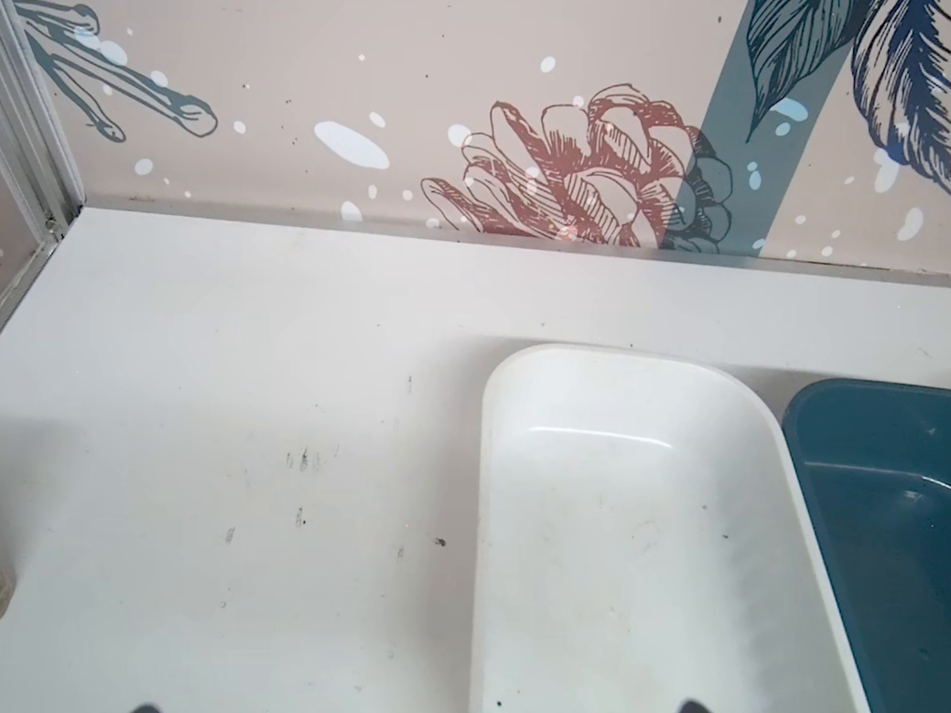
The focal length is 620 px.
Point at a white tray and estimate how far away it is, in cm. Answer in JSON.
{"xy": [652, 597], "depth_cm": 33.9}
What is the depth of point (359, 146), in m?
0.522
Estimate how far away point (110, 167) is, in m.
0.552
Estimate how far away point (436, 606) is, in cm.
33.4
